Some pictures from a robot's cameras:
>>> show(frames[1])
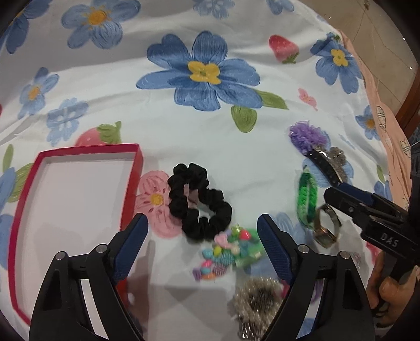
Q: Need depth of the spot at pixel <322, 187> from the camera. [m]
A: 0.21
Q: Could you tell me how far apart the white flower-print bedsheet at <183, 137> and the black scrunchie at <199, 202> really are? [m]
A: 0.10
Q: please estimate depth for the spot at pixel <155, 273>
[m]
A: 0.13
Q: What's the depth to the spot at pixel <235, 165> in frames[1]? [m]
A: 0.21
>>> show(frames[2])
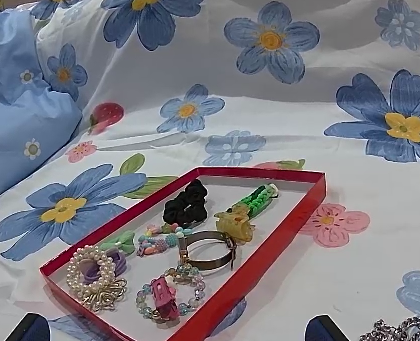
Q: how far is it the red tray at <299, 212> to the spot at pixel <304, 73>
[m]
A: 0.36
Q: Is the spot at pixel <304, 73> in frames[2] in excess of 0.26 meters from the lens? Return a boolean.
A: true
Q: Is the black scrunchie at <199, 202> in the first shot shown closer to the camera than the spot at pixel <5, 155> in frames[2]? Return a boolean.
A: true
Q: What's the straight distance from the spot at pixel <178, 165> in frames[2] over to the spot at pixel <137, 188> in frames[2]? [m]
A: 0.09
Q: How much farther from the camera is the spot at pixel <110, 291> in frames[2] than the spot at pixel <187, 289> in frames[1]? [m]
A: 0.14
